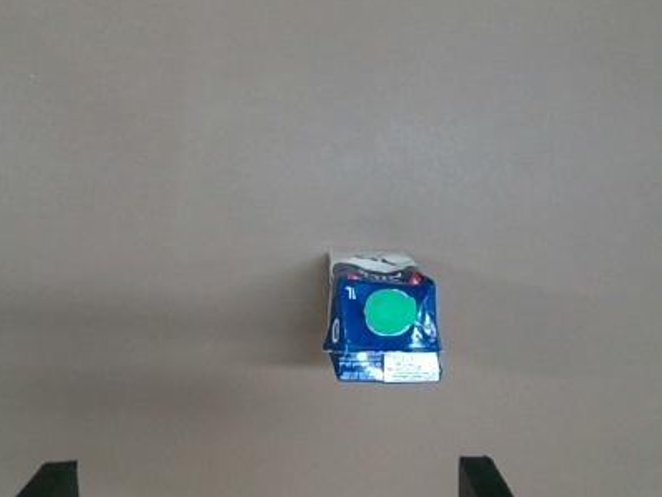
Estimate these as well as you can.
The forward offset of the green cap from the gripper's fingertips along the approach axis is 27.3 cm.
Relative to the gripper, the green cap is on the right.
